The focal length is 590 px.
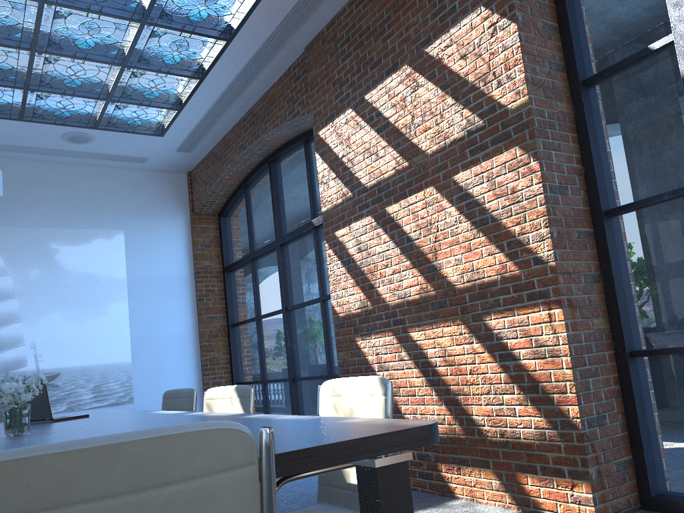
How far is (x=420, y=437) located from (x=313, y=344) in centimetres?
517

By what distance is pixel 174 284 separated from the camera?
8.37 m

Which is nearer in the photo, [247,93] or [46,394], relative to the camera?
[46,394]

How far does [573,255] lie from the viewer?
3.39m

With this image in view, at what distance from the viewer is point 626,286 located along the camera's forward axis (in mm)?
3449

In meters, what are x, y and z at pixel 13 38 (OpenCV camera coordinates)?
(-2.80, -2.06, 5.05)

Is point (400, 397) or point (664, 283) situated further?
point (400, 397)

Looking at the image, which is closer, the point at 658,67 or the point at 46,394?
the point at 658,67

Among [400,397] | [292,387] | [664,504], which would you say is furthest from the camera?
[292,387]

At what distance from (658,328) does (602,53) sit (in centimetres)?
166

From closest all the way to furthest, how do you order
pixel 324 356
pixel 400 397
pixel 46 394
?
pixel 46 394, pixel 400 397, pixel 324 356

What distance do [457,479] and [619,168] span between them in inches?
88.0

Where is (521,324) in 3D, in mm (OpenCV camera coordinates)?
(1062, 261, 3503)

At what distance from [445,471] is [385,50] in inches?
124

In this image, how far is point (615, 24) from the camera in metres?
3.48

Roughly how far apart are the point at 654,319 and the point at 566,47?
1.74 metres

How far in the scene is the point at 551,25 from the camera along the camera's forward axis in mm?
3678

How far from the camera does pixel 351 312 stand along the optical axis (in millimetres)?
5062

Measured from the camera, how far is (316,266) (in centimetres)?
643

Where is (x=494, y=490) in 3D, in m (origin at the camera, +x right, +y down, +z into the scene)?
(0.96, 1.32, 3.71)

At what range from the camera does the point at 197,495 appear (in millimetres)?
863

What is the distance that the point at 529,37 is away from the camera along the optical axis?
353 centimetres

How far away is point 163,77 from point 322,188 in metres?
2.09
